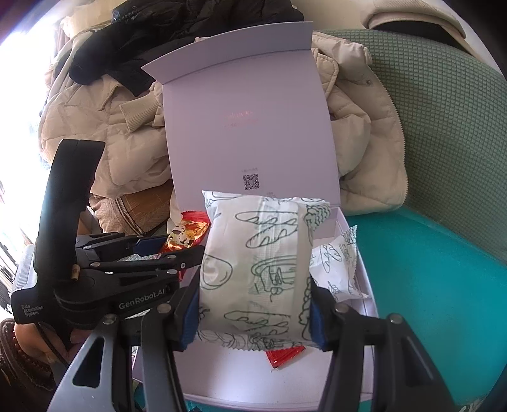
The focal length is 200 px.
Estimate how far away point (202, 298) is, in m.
0.09
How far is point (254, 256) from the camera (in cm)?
8.9
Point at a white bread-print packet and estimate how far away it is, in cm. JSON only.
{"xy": [257, 269], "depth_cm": 8.7}
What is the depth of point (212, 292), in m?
0.09
